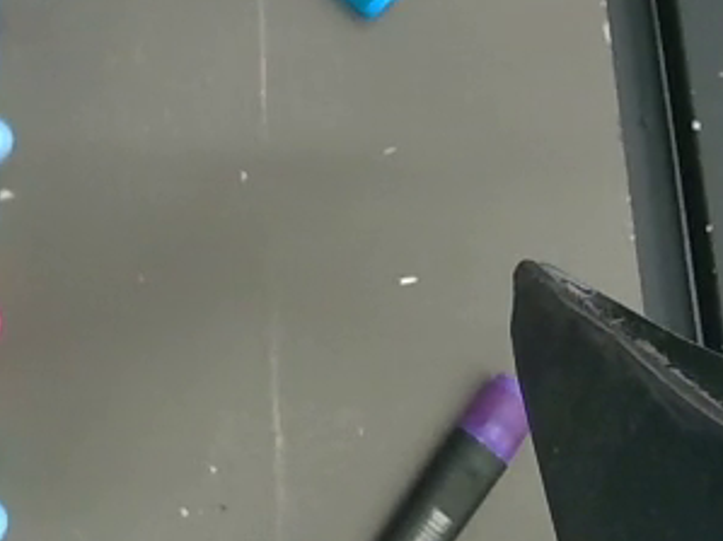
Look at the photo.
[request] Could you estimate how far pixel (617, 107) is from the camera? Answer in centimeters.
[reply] Around 49.2 cm.
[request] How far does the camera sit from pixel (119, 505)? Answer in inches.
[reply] 15.7 in, roughly.
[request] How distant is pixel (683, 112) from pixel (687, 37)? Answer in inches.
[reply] I get 1.5 in.
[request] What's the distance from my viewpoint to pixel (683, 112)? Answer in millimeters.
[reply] It's about 506 mm away.
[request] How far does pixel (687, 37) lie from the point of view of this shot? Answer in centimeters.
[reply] Looks like 50.6 cm.
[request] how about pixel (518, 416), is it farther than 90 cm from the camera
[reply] no
